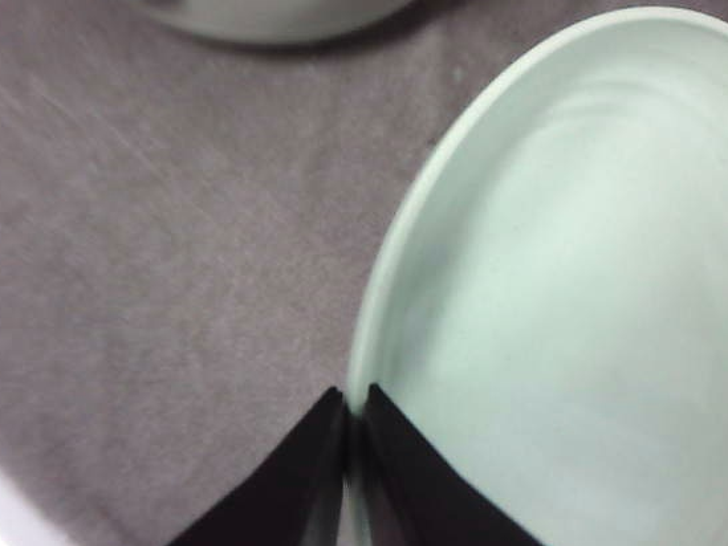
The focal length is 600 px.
Please report the distance between the lens and pixel column 387, row 436.
A) 33 mm B) 174 mm C) 100 mm D) 57 mm
-> C) 100 mm
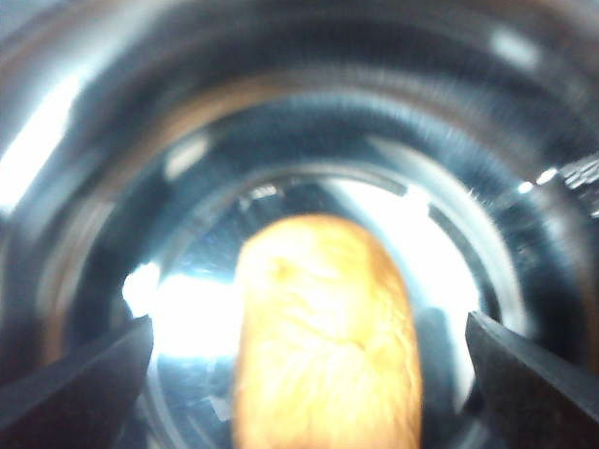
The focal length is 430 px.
Please report the distance between the lens and pixel column 320, row 244.
A) 111 mm B) 76 mm
-> A) 111 mm
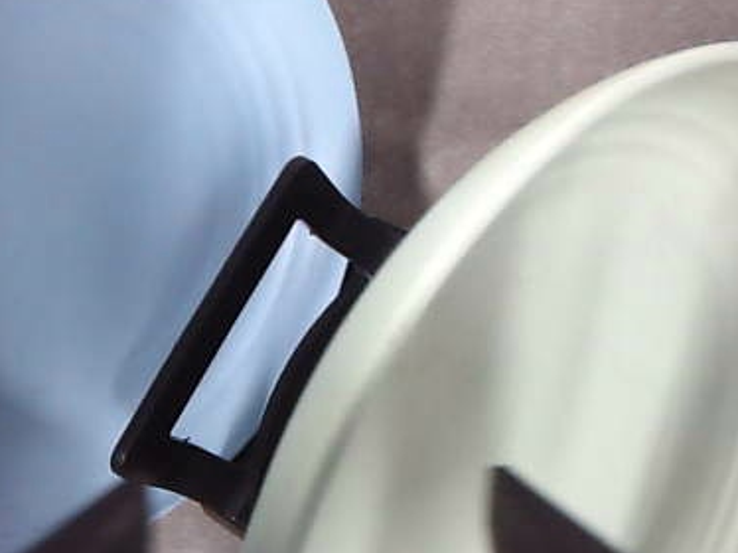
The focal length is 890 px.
Please report the distance between the lens and pixel column 162, row 465.
A) 466 mm B) 834 mm C) 261 mm
-> C) 261 mm
